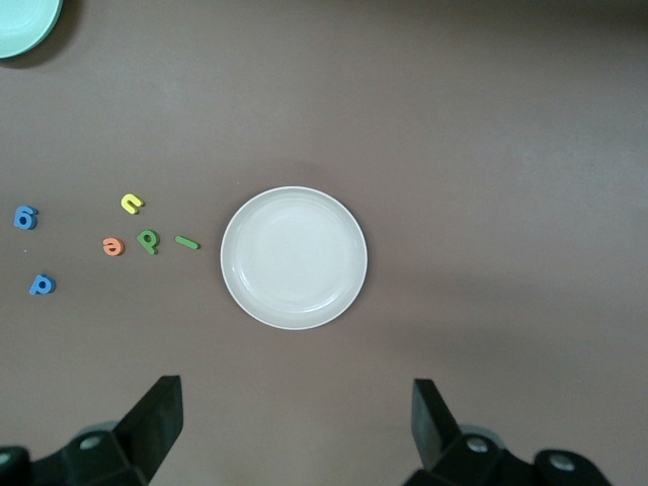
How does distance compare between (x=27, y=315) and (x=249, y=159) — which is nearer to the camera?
(x=249, y=159)

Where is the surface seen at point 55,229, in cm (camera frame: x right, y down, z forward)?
(-39.0, -2.2, 55.7)

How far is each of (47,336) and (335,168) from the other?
0.499 m

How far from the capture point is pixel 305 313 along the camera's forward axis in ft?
1.835

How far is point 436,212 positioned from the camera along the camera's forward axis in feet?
1.772

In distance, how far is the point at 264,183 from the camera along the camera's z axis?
0.539 meters

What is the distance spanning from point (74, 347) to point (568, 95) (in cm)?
78.7

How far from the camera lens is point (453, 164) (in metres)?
0.529

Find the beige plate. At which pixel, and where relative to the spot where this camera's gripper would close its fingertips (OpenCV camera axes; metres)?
(293,258), offset (-0.036, -0.040, 0.388)

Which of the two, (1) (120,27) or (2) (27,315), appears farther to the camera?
(2) (27,315)

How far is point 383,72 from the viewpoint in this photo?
51.2cm

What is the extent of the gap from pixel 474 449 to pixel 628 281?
0.591m

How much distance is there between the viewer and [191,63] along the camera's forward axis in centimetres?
51.6

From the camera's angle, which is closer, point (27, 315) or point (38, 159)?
point (38, 159)

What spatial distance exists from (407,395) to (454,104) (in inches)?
16.47

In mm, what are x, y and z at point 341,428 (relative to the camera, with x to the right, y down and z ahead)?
(23, 281, 595)

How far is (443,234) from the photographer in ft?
1.787

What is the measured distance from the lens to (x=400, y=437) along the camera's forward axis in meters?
0.595
